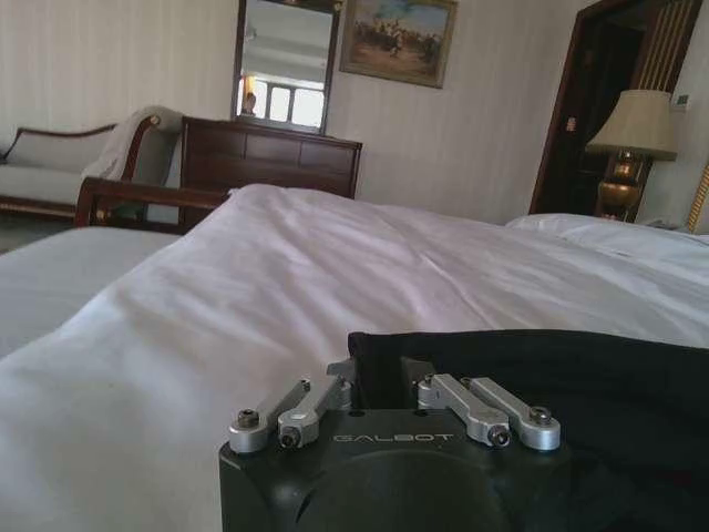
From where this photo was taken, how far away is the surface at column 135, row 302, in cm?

36.2

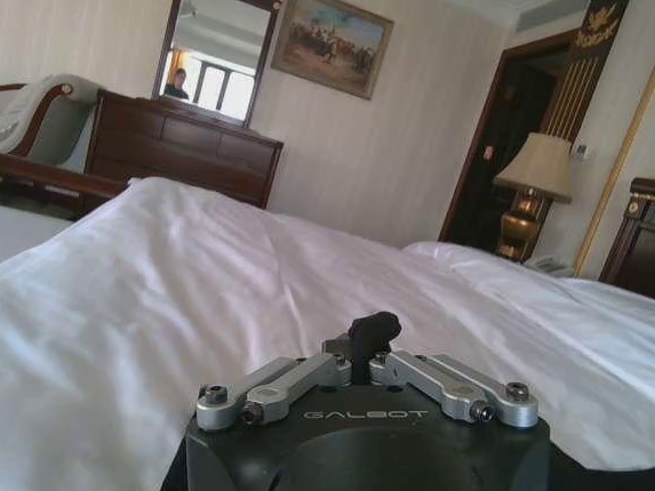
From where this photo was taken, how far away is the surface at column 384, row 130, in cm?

364.3

